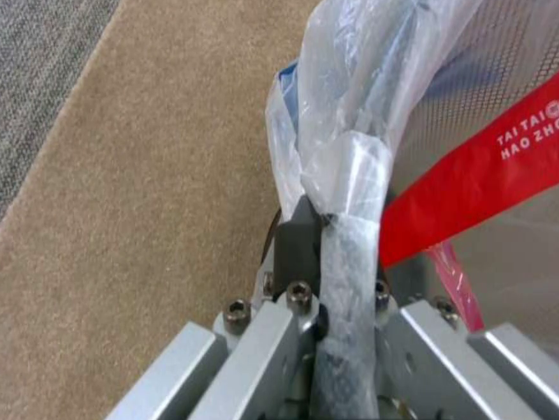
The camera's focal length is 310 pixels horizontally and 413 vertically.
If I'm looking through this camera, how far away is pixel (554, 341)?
19.7 centimetres.
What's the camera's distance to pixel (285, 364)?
About 8.3 centimetres.
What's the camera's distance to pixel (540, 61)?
15.9 centimetres, roughly.
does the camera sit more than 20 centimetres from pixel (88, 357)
Yep.
